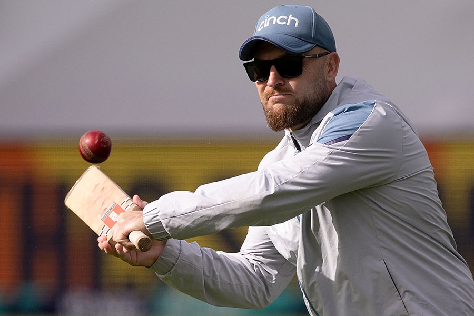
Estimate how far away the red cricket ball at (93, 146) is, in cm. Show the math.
Edges: (95, 130), (95, 163)
Physical size ~ 7.1 cm
Size in the image = 163 - 130 = 33 px
Focal length ~ 5860 px
Depth = focal length * physical size / size in the image = 5860 * 7.1 / 33 = 1260.8 cm
